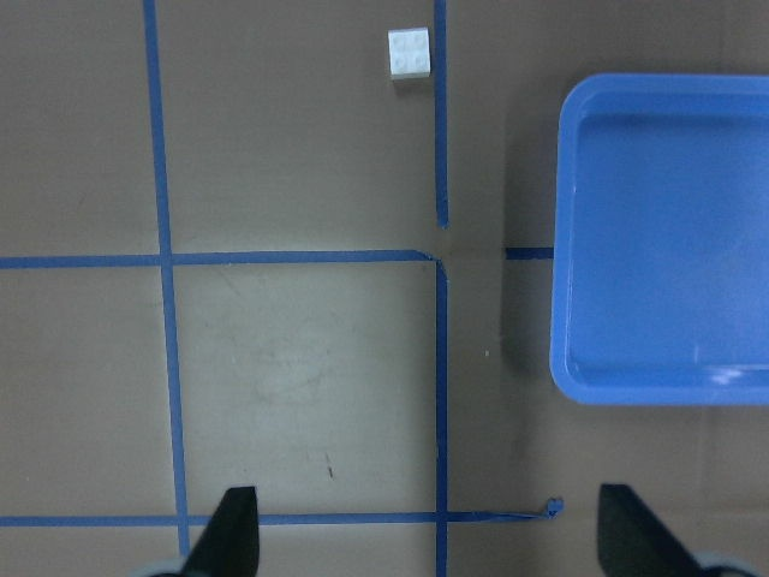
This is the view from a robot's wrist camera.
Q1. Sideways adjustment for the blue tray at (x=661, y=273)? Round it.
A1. Right 22 cm.

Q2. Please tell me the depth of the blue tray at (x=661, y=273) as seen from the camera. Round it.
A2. 48 cm.

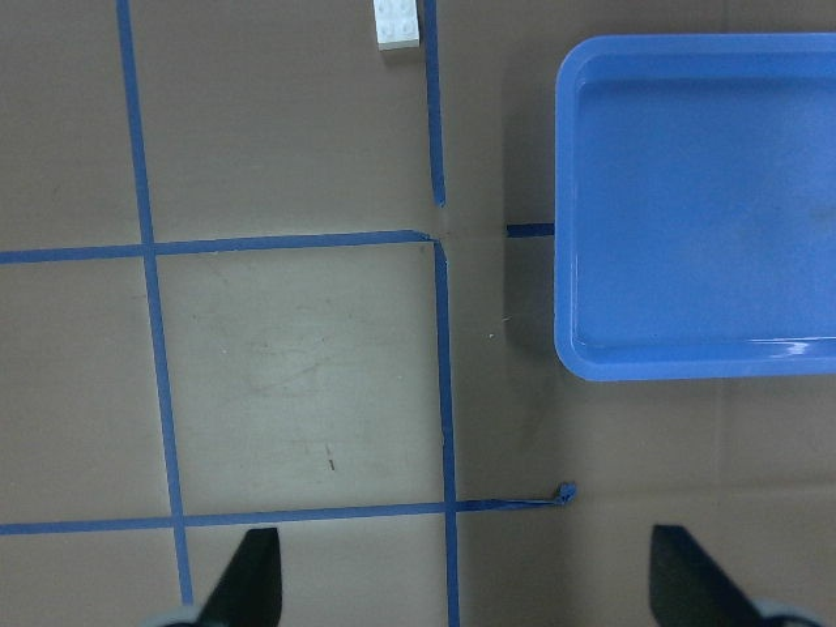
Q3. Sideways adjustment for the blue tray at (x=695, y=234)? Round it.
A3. Right 22 cm.

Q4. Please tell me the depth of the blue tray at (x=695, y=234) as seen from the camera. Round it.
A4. 51 cm.

